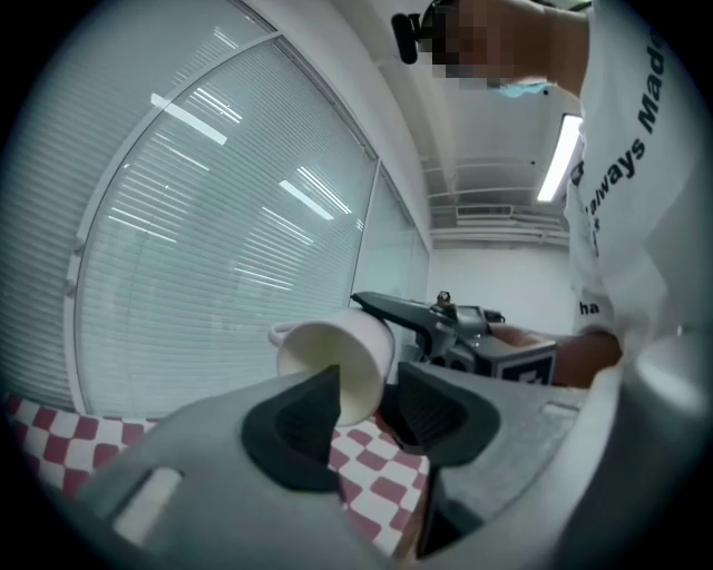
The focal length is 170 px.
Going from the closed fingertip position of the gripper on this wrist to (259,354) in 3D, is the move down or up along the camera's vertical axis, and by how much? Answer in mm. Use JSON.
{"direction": "down", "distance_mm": 248}

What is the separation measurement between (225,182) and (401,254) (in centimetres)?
183.2

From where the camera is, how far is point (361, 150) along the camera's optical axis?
1148mm

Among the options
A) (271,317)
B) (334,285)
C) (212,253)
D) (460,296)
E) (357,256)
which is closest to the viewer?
(212,253)

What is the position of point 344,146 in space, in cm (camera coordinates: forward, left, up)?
(97.5, 12.0, 96.7)

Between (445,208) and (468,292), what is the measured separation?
6.196 ft

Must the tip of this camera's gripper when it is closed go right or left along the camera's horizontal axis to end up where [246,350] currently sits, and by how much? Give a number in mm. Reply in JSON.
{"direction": "left", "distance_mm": 475}

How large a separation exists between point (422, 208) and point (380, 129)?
171.4 cm

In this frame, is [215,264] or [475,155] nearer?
[215,264]

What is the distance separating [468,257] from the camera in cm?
337.6

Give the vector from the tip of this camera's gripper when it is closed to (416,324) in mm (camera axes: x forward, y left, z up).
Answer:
(48, -45, 14)

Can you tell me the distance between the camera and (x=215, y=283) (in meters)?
0.47

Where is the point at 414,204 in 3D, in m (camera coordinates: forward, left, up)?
(2.358, -0.807, 1.228)

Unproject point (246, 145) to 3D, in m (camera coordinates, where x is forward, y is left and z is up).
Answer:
(0.473, 0.457, 0.555)

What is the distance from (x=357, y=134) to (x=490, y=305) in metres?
3.66

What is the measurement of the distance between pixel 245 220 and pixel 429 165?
10.978ft

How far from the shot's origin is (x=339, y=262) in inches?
41.14

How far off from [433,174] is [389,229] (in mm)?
2198

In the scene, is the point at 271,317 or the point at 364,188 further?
the point at 364,188

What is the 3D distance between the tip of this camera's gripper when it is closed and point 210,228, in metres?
0.66

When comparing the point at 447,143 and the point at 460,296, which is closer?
the point at 447,143

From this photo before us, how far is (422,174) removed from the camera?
2.71 meters

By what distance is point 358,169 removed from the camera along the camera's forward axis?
1128 mm

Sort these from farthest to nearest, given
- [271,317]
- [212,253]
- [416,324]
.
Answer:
[271,317], [212,253], [416,324]

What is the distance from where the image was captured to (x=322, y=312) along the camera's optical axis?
951 mm

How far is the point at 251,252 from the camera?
580mm

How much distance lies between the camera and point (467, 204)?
291.9 cm
